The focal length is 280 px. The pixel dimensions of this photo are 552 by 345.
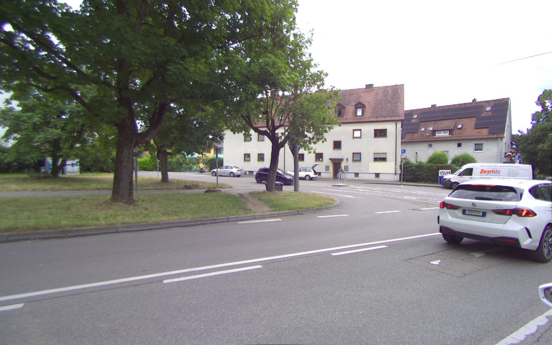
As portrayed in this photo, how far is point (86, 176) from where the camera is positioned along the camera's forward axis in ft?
70.1

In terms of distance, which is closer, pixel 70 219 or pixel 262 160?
pixel 70 219

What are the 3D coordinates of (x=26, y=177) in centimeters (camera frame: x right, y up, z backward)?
(-1638, -19, -1840)

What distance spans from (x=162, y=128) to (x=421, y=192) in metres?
17.7

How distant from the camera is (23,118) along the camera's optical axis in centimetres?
1756

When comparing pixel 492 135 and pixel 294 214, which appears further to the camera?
pixel 492 135

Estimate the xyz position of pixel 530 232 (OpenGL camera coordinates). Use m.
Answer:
(4.32, -0.94, -4.84)

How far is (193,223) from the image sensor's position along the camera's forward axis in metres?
7.98

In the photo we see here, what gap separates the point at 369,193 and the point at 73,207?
15.4 meters

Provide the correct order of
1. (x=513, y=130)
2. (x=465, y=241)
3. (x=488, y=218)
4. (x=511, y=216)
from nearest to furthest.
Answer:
(x=511, y=216) < (x=488, y=218) < (x=465, y=241) < (x=513, y=130)

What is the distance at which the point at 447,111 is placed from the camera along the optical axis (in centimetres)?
4455

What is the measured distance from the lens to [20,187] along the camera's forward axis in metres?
15.1

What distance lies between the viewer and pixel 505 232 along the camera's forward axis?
180 inches

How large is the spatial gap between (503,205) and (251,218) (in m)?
6.23

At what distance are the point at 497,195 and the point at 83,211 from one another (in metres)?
9.86

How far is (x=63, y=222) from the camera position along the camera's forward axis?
21.7 ft

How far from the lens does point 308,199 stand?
12487 millimetres

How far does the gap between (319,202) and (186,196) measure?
5672mm

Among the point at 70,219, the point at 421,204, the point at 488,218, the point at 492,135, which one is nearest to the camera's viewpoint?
the point at 488,218

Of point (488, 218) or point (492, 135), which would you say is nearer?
point (488, 218)

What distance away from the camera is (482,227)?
5120 mm

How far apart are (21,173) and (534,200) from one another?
2825 centimetres

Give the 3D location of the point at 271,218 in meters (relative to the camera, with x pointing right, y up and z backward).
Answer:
(-0.22, -1.33, -8.92)
